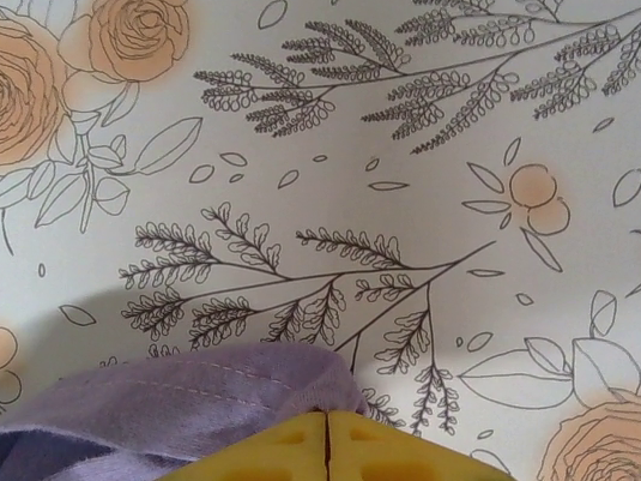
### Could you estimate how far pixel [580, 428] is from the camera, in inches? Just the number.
4.2

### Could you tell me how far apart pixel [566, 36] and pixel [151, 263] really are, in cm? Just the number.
11.3

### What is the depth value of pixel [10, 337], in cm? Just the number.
11.8

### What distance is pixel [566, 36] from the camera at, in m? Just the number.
0.110

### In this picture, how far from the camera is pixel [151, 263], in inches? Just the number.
4.5

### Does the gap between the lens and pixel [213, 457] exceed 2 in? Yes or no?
Yes

